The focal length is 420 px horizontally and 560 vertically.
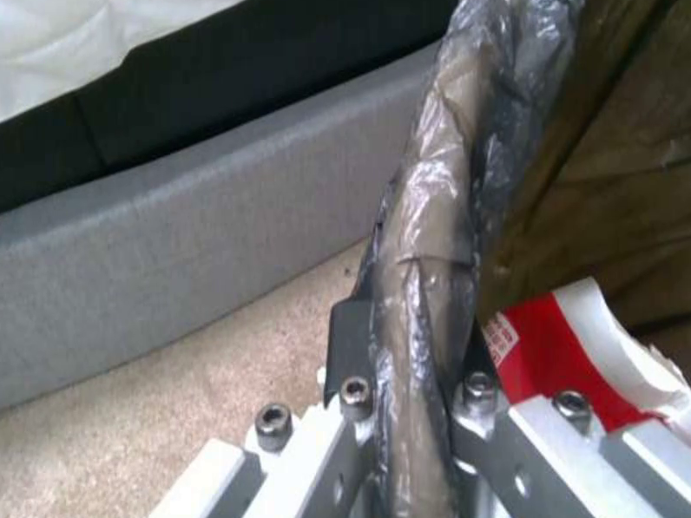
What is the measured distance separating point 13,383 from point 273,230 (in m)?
0.325

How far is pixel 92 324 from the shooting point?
1.609ft

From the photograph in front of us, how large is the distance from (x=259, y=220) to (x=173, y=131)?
12.3 cm

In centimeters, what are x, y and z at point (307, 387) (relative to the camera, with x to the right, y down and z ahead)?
(-4.7, 12.0, 52.8)

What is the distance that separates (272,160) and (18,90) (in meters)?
0.230

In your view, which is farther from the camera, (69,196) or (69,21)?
(69,196)

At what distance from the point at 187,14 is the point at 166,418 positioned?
0.336 m

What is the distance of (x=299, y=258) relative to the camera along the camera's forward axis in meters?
0.597

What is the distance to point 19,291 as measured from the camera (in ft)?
1.423

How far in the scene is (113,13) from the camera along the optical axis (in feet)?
1.128

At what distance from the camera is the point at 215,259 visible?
1.710 ft

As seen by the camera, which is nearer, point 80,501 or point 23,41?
point 23,41

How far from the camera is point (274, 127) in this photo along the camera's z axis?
487mm

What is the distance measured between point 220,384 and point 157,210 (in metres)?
0.177

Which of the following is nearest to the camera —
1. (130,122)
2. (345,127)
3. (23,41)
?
(23,41)

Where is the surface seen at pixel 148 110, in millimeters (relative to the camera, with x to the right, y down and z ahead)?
(-195, -111, 427)

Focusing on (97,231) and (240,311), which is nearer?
(97,231)

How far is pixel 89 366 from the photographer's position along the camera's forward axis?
0.519 meters

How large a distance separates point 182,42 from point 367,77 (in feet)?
0.720

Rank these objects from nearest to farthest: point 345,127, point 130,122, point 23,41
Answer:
point 23,41 < point 130,122 < point 345,127

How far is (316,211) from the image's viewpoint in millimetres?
568

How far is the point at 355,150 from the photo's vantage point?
0.550m

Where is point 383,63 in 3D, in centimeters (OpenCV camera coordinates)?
(4.8, -18.5, 53.9)
